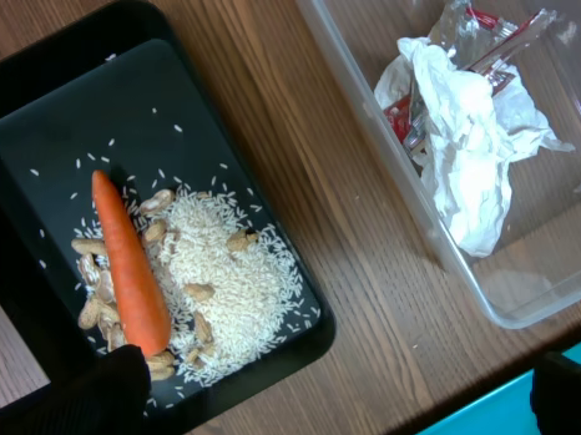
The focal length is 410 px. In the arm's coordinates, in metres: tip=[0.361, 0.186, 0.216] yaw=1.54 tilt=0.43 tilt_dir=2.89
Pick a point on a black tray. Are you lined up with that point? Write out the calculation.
Black tray: pixel (36, 112)
Where the gripper would land: (312, 257)
Gap right in the picture: about -0.201 m
Gap up in the picture: about 0.105 m
Picture right, in the arm's axes = (cos(yaw), sin(yaw)) = (cos(1.54), sin(1.54)) = (0.031, 1.000)
Picture up, in the arm's axes = (-sin(yaw), cos(yaw)) = (-1.000, 0.031)
Move = gap right * picture right + gap up * picture up = -0.201 * (0.031, 1.000) + 0.105 * (-1.000, 0.031) = (-0.111, -0.198) m
Goal = tip + move = (0.361, 0.186) + (-0.111, -0.198) = (0.250, -0.012) m
Length of the move = sqrt((-0.111)^2 + (-0.198)^2) = 0.227 m
Lined up (within 0.02 m)? 0.227 >= 0.02, so no
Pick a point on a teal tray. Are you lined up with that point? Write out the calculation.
Teal tray: pixel (494, 423)
Where the gripper would land: (312, 257)
Gap right in the picture: about 0.150 m
Gap up in the picture: about -0.137 m
Picture right, in the arm's axes = (cos(yaw), sin(yaw)) = (cos(1.54), sin(1.54)) = (0.031, 1.000)
Picture up, in the arm's axes = (-sin(yaw), cos(yaw)) = (-1.000, 0.031)
Move = gap right * picture right + gap up * picture up = 0.150 * (0.031, 1.000) + (-0.137) * (-1.000, 0.031) = (0.142, 0.146) m
Goal = tip + move = (0.361, 0.186) + (0.142, 0.146) = (0.503, 0.332) m
Length of the move = sqrt(0.142^2 + 0.146^2) = 0.204 m
Lined up (within 0.02 m)? 0.204 >= 0.02, so no
